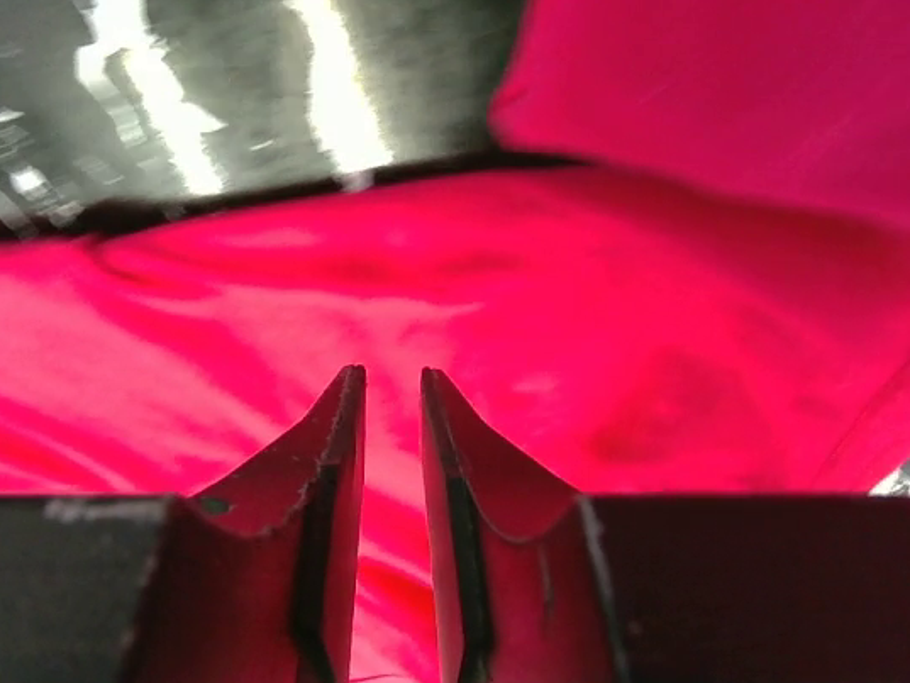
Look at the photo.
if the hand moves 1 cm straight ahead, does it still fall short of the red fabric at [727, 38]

Yes

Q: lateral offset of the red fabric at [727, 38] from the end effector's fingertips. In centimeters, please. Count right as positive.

5.9

